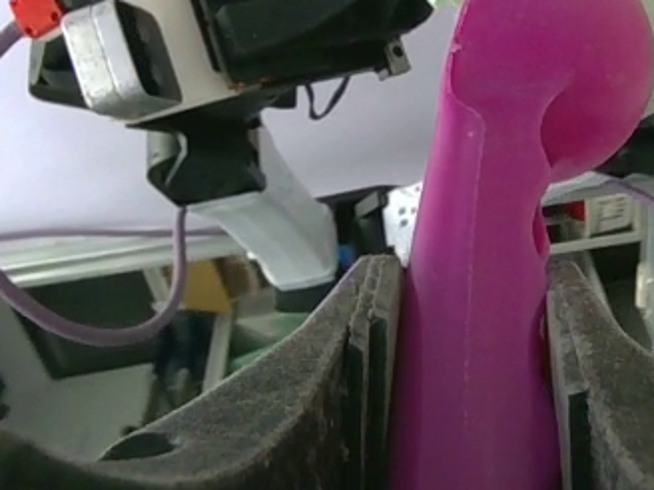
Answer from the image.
the surface at (234, 275) depth (from camera): 2706 mm.
camera-to-surface at (445, 377) distance: 112 mm.
camera-to-surface at (343, 130) distance: 919 mm.
the surface at (575, 449) observed depth: 68 mm.
